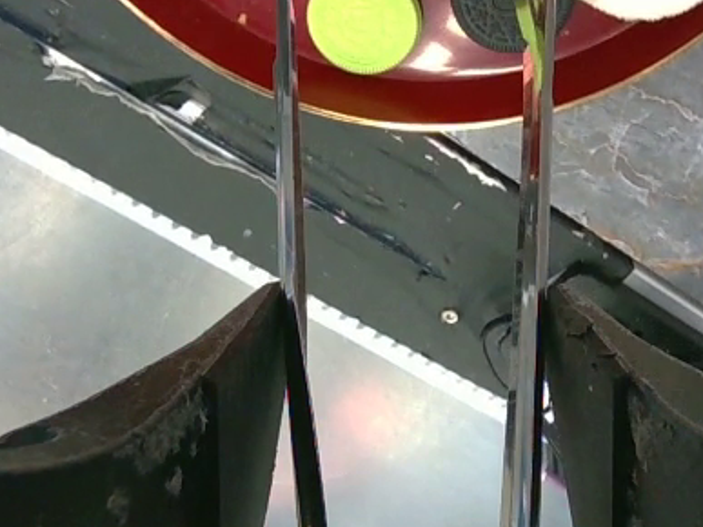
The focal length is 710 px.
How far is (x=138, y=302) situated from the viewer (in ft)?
1.326

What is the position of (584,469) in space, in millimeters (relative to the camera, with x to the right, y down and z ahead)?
(38, 33, 114)

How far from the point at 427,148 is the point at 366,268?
75 millimetres

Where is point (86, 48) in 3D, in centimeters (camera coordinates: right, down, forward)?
(-11.4, -9.4, 31.5)

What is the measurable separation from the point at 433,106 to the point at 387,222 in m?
0.077

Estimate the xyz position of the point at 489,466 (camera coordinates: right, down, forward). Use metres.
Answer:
(0.086, 0.125, 0.444)

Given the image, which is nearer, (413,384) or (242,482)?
(242,482)

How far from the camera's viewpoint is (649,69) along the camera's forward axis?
0.247 meters

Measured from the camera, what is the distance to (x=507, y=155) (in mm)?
312

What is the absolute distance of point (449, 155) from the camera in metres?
0.316

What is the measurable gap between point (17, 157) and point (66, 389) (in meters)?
0.167

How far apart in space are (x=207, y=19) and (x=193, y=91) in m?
0.040

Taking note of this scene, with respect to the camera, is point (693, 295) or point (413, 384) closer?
point (693, 295)

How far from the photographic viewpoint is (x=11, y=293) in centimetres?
41.6

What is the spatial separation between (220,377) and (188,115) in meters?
0.244

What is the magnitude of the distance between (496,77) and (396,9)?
1.92 inches

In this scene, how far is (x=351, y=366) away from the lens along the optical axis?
40.9cm

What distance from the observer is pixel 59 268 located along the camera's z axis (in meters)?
0.398

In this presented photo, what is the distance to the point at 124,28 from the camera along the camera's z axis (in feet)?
1.003

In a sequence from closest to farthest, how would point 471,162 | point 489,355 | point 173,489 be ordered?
point 173,489
point 471,162
point 489,355

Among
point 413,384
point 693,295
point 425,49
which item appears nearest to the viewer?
point 425,49

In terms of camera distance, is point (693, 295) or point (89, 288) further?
point (89, 288)

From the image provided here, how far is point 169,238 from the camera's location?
372mm
